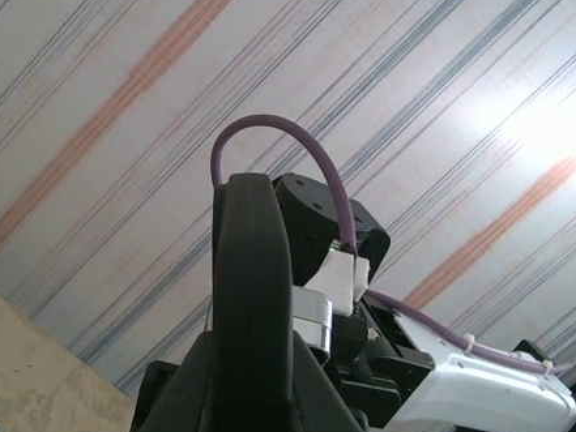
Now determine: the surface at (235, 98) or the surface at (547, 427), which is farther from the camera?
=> the surface at (235, 98)
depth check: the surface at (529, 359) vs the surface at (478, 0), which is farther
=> the surface at (478, 0)
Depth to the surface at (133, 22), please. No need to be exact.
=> approx. 25 in
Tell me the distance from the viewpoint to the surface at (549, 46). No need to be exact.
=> approx. 28 in
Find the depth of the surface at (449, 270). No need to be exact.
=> approx. 32 in
